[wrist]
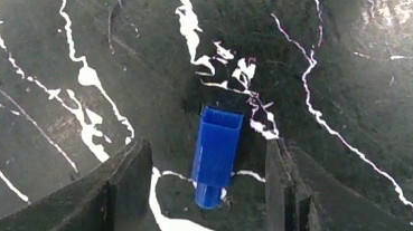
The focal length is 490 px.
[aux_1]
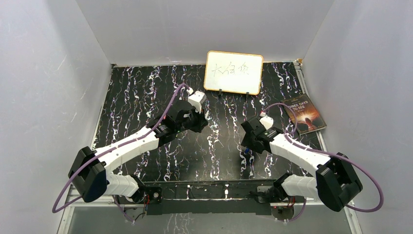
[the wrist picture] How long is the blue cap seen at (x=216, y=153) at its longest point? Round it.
4 cm end to end.
